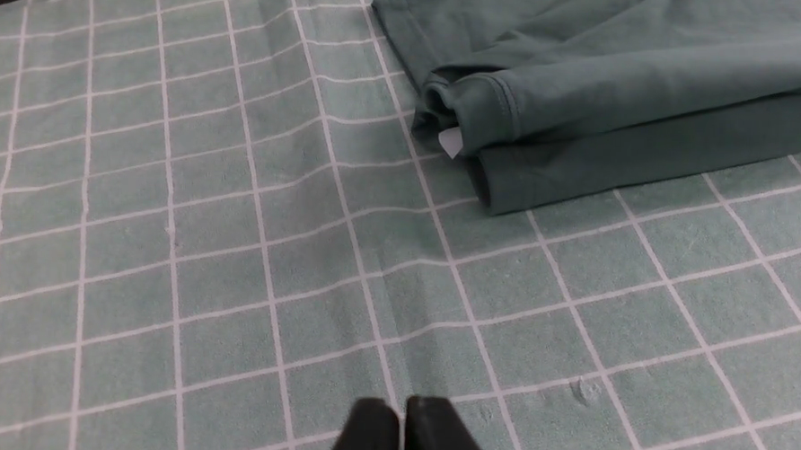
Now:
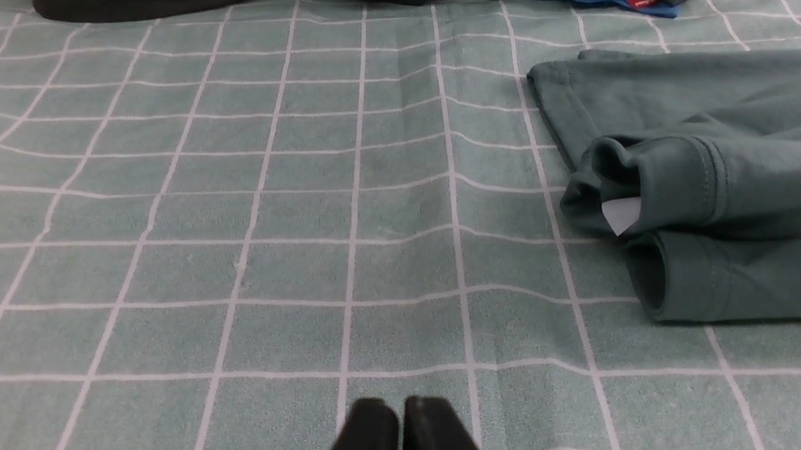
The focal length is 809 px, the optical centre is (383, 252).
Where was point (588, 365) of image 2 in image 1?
[447, 257]
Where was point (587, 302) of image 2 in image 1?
[442, 207]
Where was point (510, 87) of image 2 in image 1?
[359, 18]
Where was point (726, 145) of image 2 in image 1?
[515, 81]
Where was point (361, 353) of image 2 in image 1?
[281, 283]
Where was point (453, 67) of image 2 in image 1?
[308, 8]
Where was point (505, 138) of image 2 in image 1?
[362, 71]
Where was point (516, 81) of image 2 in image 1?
[363, 11]
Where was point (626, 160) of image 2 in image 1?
[447, 103]
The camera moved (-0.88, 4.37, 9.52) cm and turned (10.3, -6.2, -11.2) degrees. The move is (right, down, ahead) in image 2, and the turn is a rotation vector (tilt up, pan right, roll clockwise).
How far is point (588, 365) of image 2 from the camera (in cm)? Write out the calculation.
In image 1: (447, 257)
Lens distortion: small
With the camera's turn undone = (447, 257) rotated by (-10.3, 6.2, 11.2) degrees = (521, 426)
Shift in x = 521 − 588 = -67 px
Pixels from centre = 521 − 383 = 138 px
Depth = (focal length × move right − pixels from centre × move ahead) / shift = (809 × (-0.88) − 138 × 9.52) / (-67) = (-711.92 − 1313.76) / (-67) = -2025.68 / (-67) = 30.2 cm
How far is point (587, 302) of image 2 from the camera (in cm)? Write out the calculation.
In image 1: (442, 207)
Lens distortion: small
With the camera's turn undone = (442, 207) rotated by (-10.3, 6.2, 11.2) degrees = (525, 374)
Shift in y = 374 − 302 = 72 px
Pixels from centre = 374 − 252 = 122 px
Depth = (focal length × move down − pixels from centre × move ahead) / shift = (809 × 4.37 − 122 × 9.52) / 72 = (3535.33 − 1161.44) / 72 = 2373.89 / 72 = 33.0 cm
